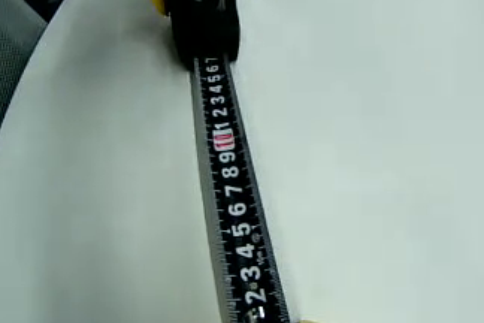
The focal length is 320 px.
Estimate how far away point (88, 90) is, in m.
0.204
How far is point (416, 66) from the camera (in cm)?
21.3
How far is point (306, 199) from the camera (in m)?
0.158
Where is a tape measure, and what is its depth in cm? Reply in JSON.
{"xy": [248, 272], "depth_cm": 12.3}
